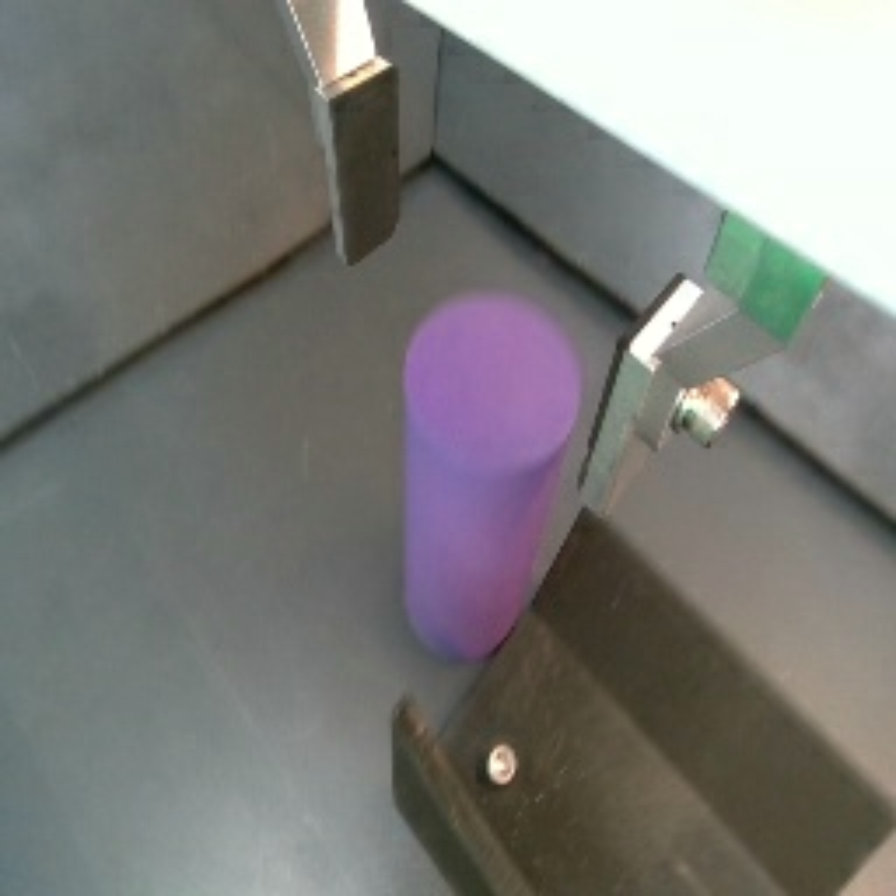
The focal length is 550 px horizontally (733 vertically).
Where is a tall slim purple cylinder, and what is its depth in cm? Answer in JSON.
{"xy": [491, 386], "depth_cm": 15.3}
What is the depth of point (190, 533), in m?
0.239
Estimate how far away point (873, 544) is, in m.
0.256
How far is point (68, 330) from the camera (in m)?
0.260
